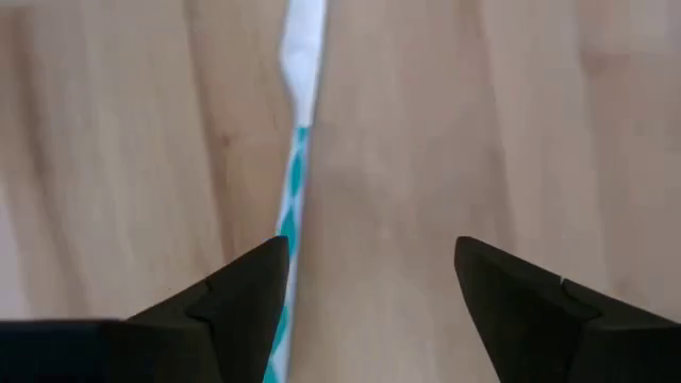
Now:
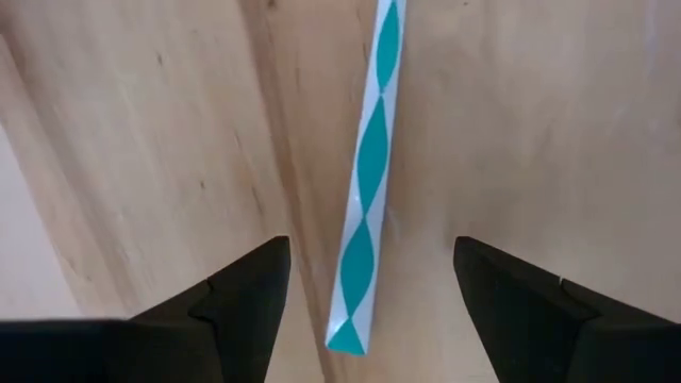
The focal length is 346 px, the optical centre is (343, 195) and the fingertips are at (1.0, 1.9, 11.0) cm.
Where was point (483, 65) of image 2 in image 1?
[357, 183]
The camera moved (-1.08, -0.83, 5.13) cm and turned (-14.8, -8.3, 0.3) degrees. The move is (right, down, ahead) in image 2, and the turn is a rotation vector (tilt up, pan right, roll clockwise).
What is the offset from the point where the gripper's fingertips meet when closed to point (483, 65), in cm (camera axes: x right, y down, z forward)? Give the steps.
In image 1: (357, 183)
Lens distortion: small
Without the rotation = (357, 183) rotated by (14.8, 8.3, -0.3) degrees = (410, 89)
Parallax in x = 410 − 483 = -73 px
Pixels from centre = 410 − 343 = 67 px
Depth = (focal length × move right − pixels from centre × move ahead) / parallax = (346 × (-1.08) − 67 × 5.13) / (-73) = (-373.68 − 343.71) / (-73) = -717.39 / (-73) = 9.8 cm
Right of the camera = (x − centre x) × depth / focal length = (483 − 343) × 9.8 / 346 = 4.0 cm
Down from the camera = (y − centre y) × depth / focal length = (65 − 195) × 9.8 / 346 = -3.7 cm
Offset = (right, down, depth) − fingertips = (4.0, -3.7, 9.8) − (1.0, 1.9, 11.0) = (3.0, -5.6, -1.2) cm
Is that point where the fingertips would close? no
